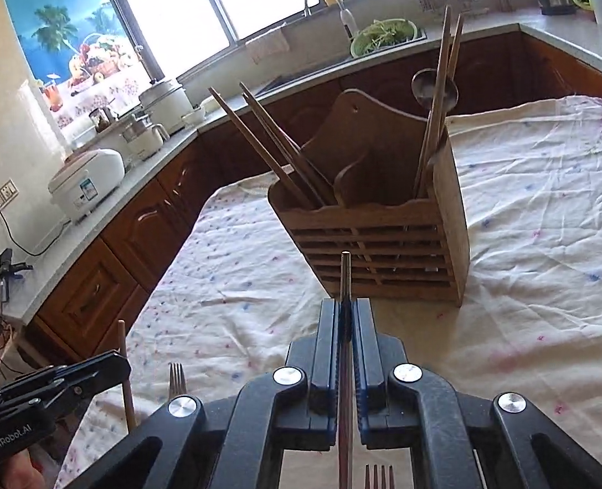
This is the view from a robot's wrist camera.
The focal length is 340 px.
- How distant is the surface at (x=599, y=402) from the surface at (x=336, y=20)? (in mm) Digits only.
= 1785
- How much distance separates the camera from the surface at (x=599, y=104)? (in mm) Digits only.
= 353
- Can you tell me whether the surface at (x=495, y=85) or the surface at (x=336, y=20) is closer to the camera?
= surface at (x=495, y=85)
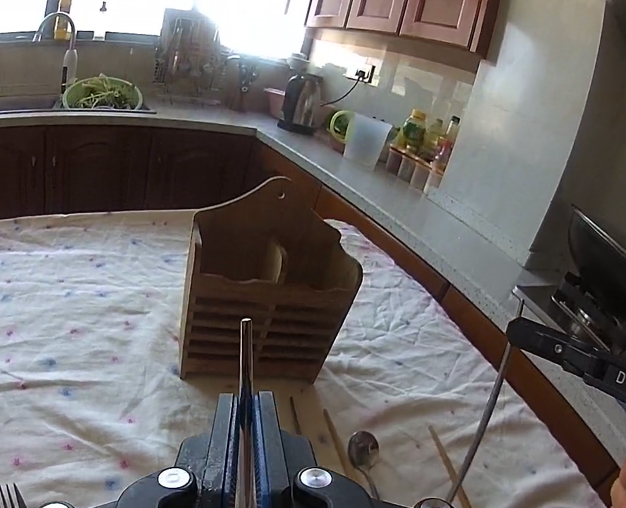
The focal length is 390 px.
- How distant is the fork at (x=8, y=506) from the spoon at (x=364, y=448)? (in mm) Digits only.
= 296
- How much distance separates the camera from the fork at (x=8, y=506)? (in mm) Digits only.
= 159
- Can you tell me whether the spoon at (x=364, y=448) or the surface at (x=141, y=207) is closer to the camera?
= spoon at (x=364, y=448)
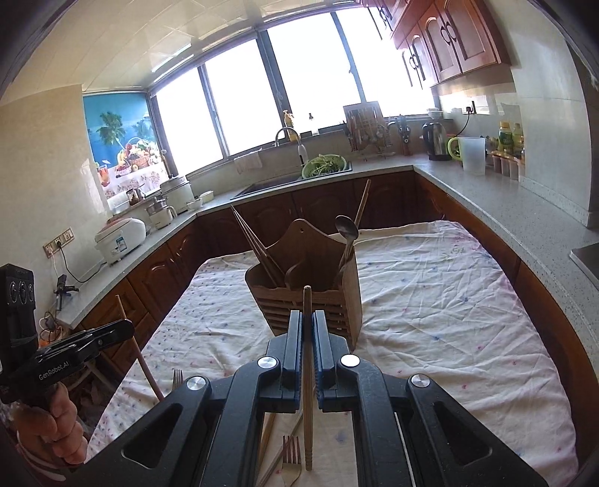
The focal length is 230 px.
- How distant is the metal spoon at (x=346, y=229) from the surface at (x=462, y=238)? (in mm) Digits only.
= 380
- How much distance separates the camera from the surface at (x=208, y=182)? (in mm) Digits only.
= 1935
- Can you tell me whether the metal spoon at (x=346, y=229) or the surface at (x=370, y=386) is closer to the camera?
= surface at (x=370, y=386)
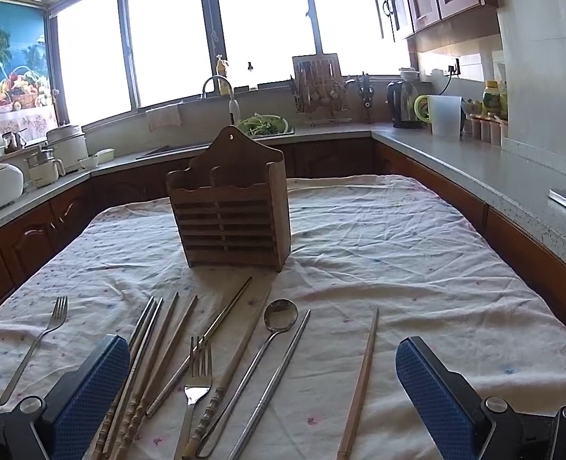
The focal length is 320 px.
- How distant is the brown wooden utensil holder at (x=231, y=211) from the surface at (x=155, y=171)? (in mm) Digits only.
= 1209
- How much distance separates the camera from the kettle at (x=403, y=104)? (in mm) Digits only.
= 1326
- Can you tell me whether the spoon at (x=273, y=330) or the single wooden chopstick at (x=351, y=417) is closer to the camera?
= single wooden chopstick
